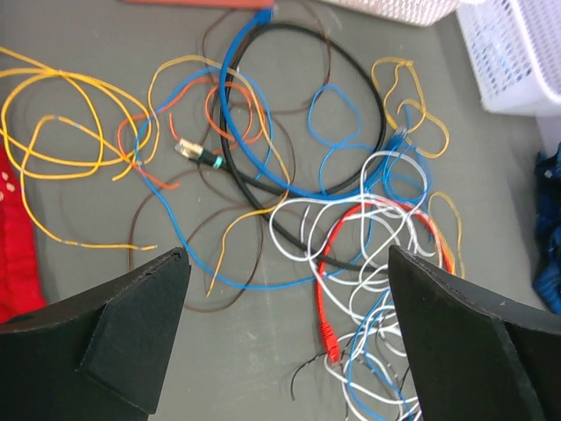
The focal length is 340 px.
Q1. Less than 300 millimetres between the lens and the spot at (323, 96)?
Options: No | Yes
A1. No

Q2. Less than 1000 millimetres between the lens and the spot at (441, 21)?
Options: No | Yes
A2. Yes

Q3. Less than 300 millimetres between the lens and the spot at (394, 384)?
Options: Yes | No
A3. No

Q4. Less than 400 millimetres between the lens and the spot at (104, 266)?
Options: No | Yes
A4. Yes

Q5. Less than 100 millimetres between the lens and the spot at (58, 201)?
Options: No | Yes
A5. No

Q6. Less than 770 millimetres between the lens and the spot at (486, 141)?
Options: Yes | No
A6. Yes

